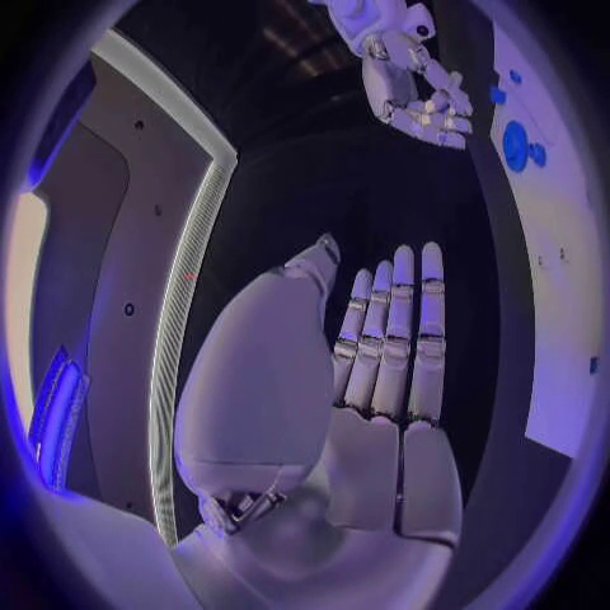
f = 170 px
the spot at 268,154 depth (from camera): 44.8 in.
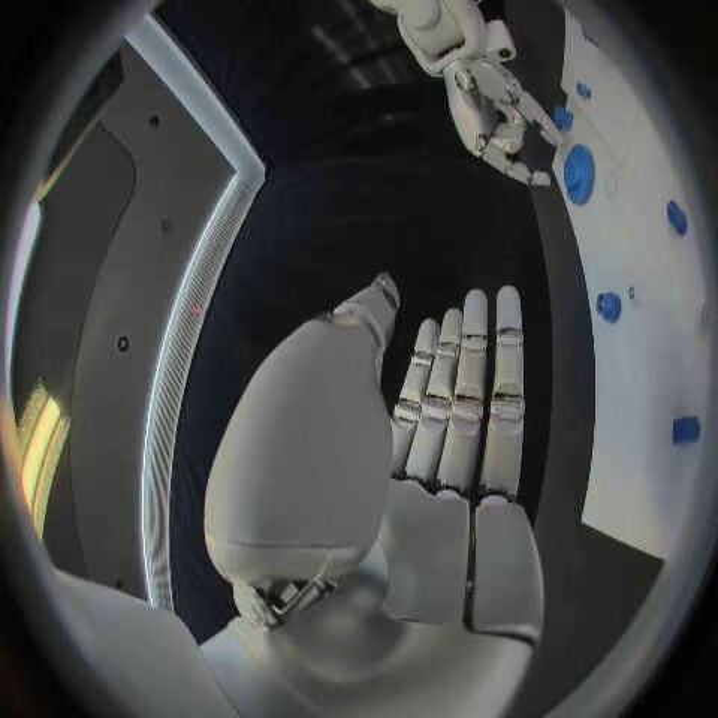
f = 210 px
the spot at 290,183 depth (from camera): 42.7 in.
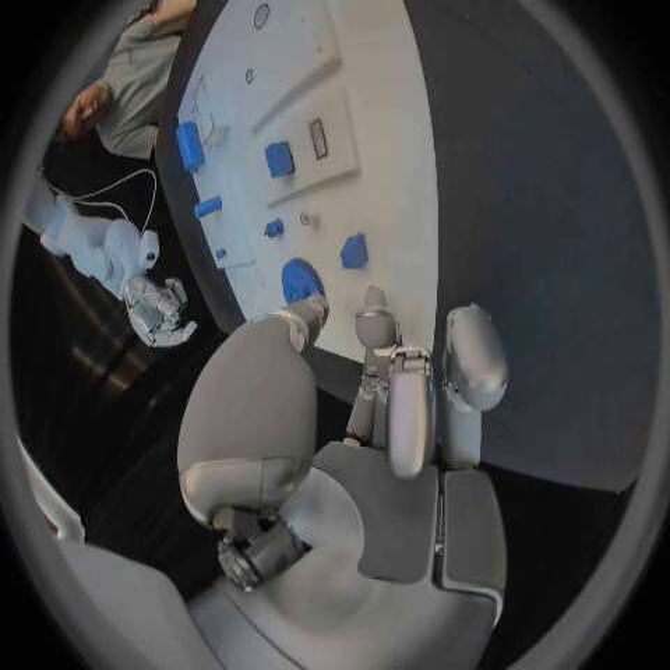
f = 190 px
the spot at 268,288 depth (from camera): 10.6 in.
